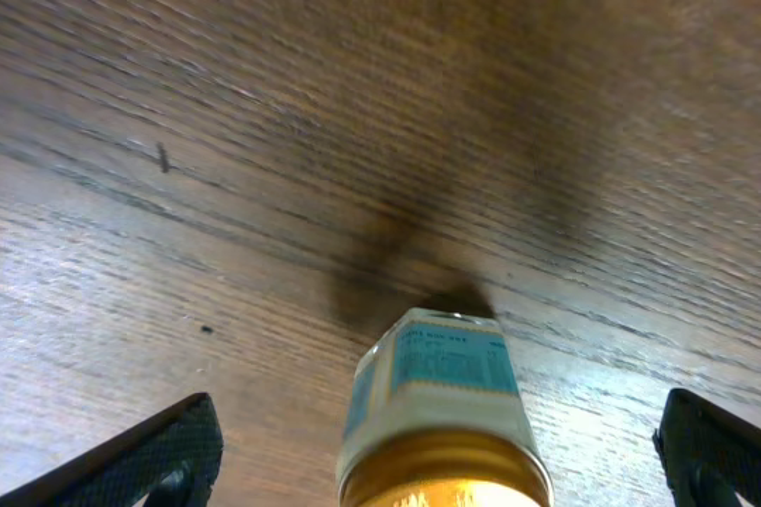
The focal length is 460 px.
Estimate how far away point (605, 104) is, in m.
0.101
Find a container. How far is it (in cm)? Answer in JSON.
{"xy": [437, 437], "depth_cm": 7.6}
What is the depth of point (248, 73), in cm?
9.8
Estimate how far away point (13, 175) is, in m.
0.103
